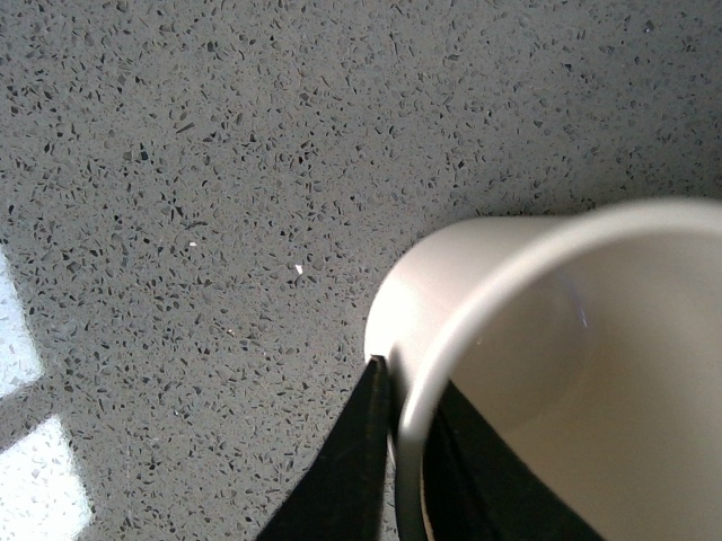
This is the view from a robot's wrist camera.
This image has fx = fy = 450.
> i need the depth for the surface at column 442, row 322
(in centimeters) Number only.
7.8
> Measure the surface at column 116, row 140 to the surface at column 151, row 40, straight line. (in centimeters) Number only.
3.3
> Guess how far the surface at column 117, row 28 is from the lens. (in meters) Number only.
0.138
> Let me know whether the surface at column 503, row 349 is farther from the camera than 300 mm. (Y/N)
N
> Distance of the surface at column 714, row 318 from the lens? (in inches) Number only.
4.4
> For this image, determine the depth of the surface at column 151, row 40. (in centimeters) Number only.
14.0
